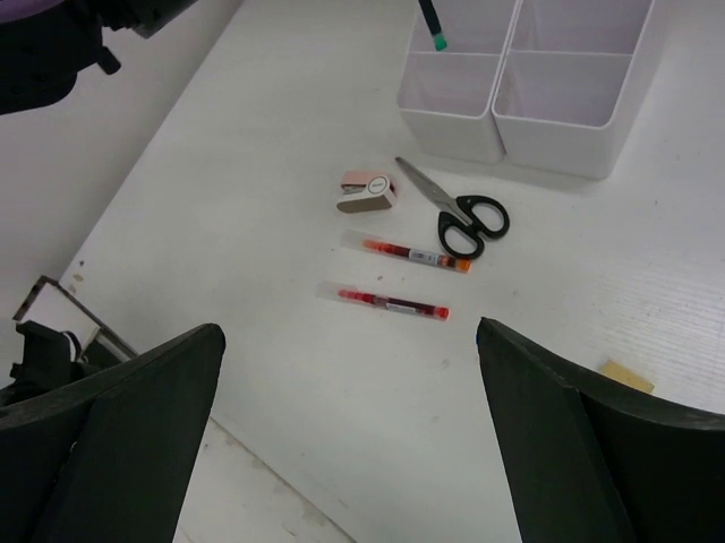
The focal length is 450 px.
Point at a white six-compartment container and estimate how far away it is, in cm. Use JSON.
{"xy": [539, 82], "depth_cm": 37.2}
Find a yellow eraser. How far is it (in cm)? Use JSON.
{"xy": [613, 368], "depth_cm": 31.3}
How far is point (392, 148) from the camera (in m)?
0.497
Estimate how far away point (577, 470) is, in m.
0.080
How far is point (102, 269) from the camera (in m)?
0.663
